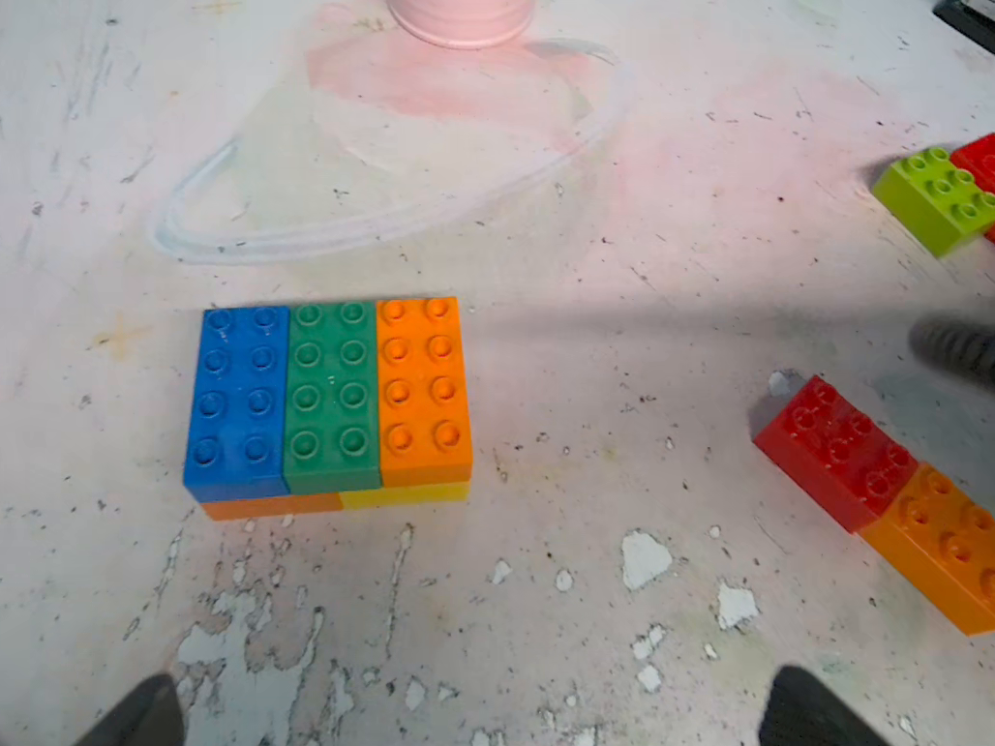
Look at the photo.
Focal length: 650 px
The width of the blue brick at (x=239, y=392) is 3.2 centimetres.
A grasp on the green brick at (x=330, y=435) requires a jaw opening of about 3.1 centimetres.
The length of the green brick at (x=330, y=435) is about 6.4 centimetres.
